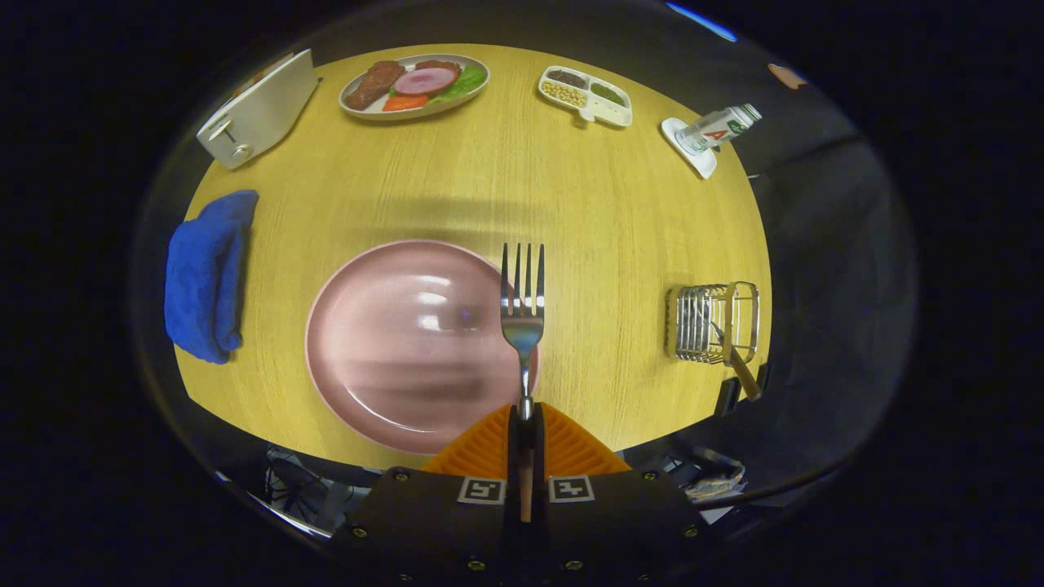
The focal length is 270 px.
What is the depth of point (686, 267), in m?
0.334
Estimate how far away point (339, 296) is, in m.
0.190
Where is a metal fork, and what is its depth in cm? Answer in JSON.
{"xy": [524, 341], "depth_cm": 14.0}
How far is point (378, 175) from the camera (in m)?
0.216
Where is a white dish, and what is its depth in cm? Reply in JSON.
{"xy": [607, 111], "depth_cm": 29.4}
